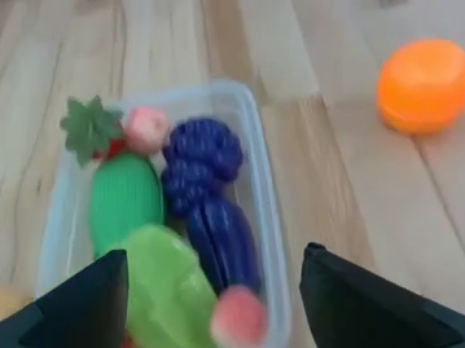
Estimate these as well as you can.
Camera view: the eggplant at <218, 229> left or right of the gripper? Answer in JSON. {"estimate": "right"}
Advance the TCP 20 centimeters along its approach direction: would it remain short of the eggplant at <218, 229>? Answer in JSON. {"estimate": false}
